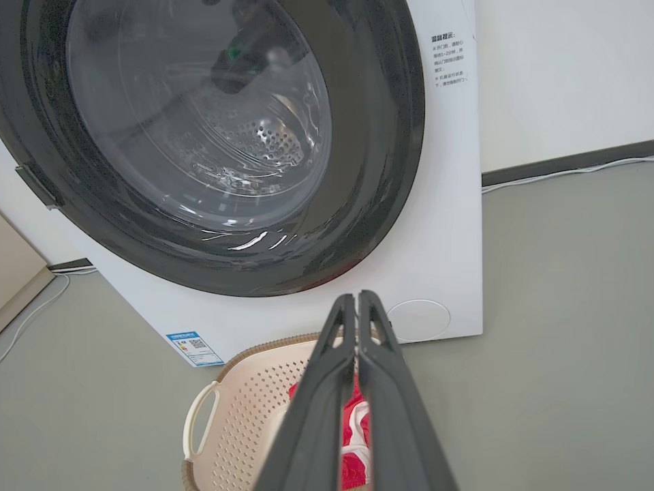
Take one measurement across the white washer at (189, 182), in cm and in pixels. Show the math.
Physical size ≈ 56.7 cm
Edge pixels: (27, 182), (479, 182)
Apparent size = 479 − 27 = 452 px
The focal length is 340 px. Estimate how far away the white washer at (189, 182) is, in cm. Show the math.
Distance = focal length × physical size / apparent size = 340 × 56.7 / 452 = 42.7 cm
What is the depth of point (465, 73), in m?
0.344
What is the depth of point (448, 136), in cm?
38.5
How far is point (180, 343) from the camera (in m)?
0.682
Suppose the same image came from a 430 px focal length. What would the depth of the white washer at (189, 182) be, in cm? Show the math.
Distance = focal length × physical size / apparent size = 430 × 56.7 / 452 = 53.9 cm
